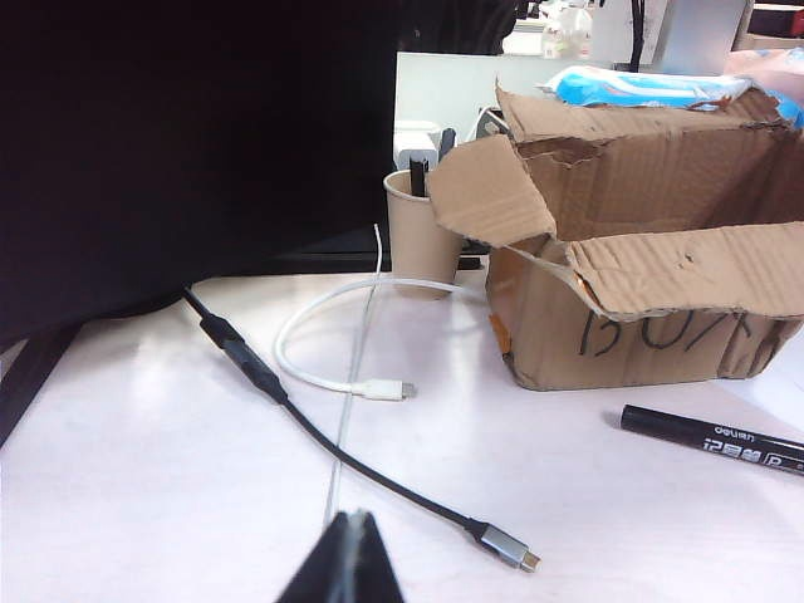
With 0.5m more along my pointing direction, would I still be short of the paper cup located at [425, 251]? True or false?

false

Determine whether the paper cup located at [425, 251] is positioned to the right of the gripper in the frame. True or false?

true

